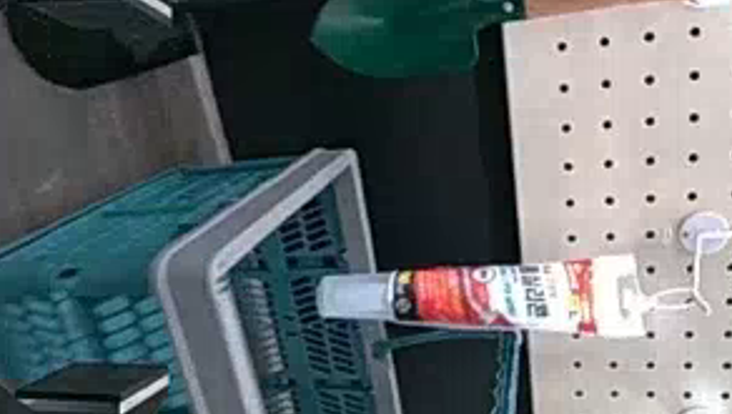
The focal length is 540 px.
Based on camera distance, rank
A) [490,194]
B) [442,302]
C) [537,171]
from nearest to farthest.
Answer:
1. [442,302]
2. [537,171]
3. [490,194]

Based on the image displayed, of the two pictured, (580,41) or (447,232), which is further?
(447,232)

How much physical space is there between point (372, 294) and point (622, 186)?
0.20 meters

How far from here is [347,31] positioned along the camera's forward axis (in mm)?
318

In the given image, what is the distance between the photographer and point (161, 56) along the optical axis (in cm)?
43.7

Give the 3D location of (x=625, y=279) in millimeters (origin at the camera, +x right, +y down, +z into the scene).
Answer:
(165, 46, 330)

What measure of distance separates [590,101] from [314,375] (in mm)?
328

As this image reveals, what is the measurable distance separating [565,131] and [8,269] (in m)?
0.35

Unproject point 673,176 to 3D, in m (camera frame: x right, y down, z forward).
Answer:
(0.224, -0.022, 0.374)

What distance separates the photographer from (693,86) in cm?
35.2

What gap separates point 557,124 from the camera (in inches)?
15.25

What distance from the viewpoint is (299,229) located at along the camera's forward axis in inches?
17.48

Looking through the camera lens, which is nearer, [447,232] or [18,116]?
[18,116]

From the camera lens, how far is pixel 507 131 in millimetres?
438

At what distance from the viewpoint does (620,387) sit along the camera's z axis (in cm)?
44.3

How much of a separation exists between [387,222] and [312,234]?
8.5 centimetres

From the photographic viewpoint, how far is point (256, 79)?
1.607 feet

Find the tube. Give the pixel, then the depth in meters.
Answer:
[502, 297], 0.340 meters
